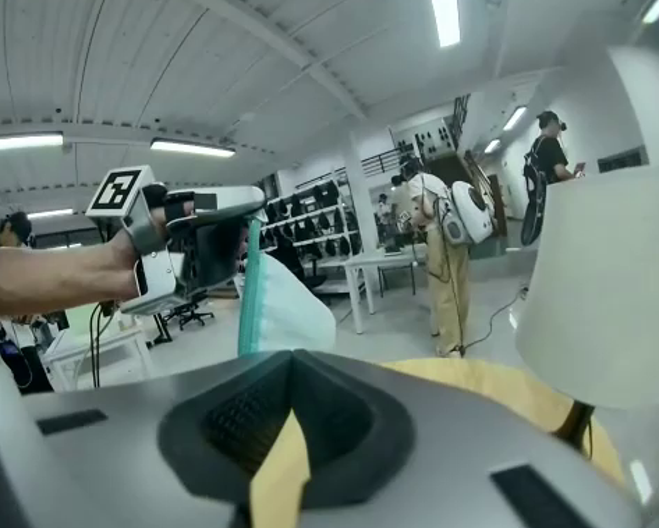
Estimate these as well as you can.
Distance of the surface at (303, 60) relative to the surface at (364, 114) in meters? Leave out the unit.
1.62
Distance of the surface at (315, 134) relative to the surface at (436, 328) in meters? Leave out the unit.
3.48
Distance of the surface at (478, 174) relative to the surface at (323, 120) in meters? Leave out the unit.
4.45
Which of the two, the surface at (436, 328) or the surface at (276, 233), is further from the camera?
surface at (276, 233)
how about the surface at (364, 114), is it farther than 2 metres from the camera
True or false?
True
